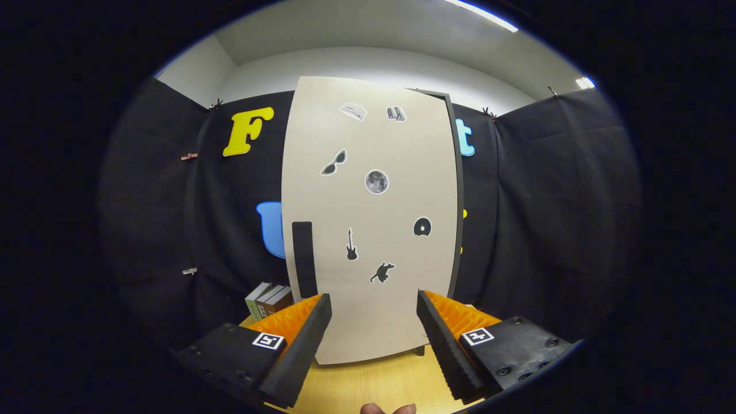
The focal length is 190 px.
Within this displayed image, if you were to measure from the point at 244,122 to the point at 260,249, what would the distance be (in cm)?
73.6

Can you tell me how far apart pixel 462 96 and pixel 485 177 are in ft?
2.427

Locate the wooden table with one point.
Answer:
[368, 382]

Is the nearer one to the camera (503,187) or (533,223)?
(533,223)

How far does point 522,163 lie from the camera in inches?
32.44

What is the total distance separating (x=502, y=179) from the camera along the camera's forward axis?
1.002 m

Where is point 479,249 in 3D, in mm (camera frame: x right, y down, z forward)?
(694, 264, 1070)

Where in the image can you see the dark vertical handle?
(303, 259)

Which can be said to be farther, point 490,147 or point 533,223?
point 490,147

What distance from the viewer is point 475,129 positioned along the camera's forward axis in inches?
39.87

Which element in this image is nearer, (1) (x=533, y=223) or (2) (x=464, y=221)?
(1) (x=533, y=223)

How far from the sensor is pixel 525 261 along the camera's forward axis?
0.792 m

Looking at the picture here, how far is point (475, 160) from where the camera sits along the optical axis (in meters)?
1.023

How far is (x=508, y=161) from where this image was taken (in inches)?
37.33

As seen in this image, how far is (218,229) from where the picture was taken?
0.666 m

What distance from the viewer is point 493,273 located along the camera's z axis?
1.027m

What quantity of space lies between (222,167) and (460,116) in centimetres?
145.1

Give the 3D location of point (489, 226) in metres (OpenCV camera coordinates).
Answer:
(0.752, 0.087, 1.060)

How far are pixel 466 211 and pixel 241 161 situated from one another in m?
1.262
